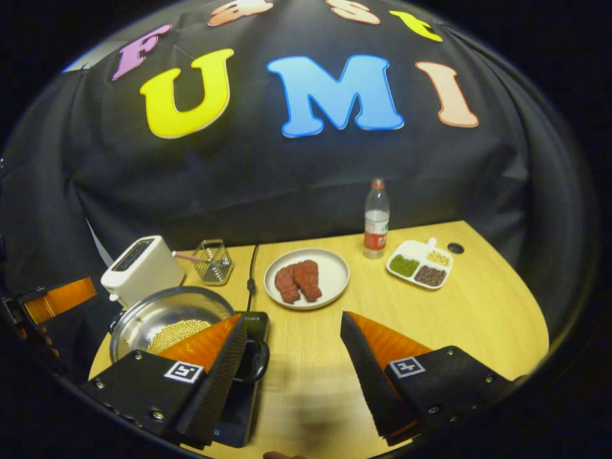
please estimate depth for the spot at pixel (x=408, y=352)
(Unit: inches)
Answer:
3.1
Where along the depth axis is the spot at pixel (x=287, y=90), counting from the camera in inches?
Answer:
16.4
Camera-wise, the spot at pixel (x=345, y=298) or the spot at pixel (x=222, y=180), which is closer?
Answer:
spot at pixel (x=345, y=298)
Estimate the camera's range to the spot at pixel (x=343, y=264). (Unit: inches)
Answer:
19.8
